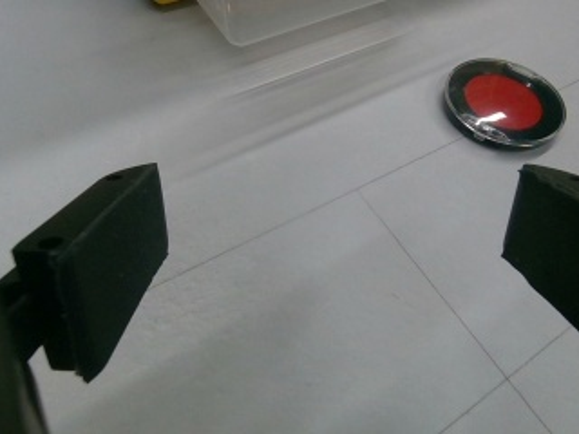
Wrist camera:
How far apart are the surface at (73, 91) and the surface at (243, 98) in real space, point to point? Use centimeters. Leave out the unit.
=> 8.5
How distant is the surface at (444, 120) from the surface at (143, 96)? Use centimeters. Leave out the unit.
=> 15.3
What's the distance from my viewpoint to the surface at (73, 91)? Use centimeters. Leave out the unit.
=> 20.1
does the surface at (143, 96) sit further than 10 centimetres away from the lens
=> yes
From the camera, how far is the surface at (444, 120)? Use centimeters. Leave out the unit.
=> 19.7
